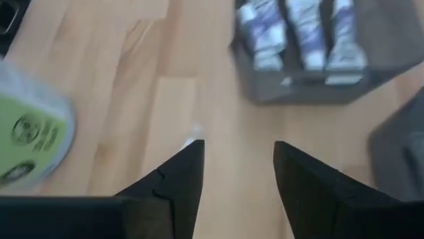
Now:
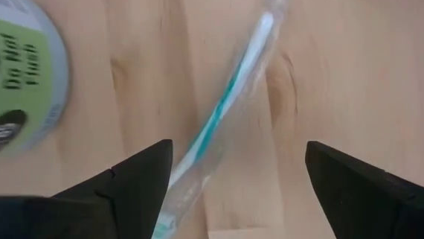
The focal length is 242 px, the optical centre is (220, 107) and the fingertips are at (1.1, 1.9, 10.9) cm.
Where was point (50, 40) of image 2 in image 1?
[67, 128]
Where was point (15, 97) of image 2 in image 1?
[34, 154]
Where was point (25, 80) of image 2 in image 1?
[43, 147]
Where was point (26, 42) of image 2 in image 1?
[54, 127]
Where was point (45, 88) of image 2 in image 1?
[51, 153]
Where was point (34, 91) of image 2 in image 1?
[45, 153]
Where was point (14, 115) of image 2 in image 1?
[28, 164]
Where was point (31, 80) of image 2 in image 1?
[46, 147]
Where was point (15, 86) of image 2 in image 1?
[37, 149]
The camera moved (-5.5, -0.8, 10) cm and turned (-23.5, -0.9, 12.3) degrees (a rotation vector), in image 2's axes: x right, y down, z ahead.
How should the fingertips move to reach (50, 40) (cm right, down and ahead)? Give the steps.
Same point in image 1: (67, 128)
Lens distortion: small
Corrected for the turn = (67, 128) rotated by (23.5, 0.9, -12.3) degrees = (66, 60)
Shift in y = 60 - 40 = 20 px
Pixels from centre = 60 - 107 = -47 px
Depth = (focal length * move down - pixels from centre * move ahead) / shift = (242 * (-0.8) - (-47) * 10) / 20 = (-193.6 - (-470)) / 20 = 276.4 / 20 = 13.8 cm
Right of the camera ~ -9.9 cm
Down from the camera ~ -3.9 cm
From the fingertips = (right, down, depth) - fingertips = (-9.9, -3.9, 13.8) - (1.1, 1.9, 10.9) = (-11.0, -5.8, 2.9) cm
Is that point where the fingertips would close? no
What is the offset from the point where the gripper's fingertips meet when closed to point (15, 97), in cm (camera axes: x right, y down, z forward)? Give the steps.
Same point in image 1: (34, 154)
Lens distortion: small
Corrected for the turn = (34, 154) rotated by (23.5, 0.9, -12.3) degrees = (48, 91)
Shift in x = 48 - 15 = 33 px
Pixels from centre = 48 - 220 = -172 px
Depth = (focal length * move right - pixels from centre * move ahead) / shift = (242 * (-5.5) - (-172) * 10) / 33 = (-1331 - (-1720)) / 33 = 389 / 33 = 11.8 cm
Right of the camera ~ -10.2 cm
Down from the camera ~ -0.5 cm
From the fingertips = (right, down, depth) - fingertips = (-10.2, -0.5, 11.8) - (1.1, 1.9, 10.9) = (-11.3, -2.4, 0.9) cm
Is that point where the fingertips would close? no
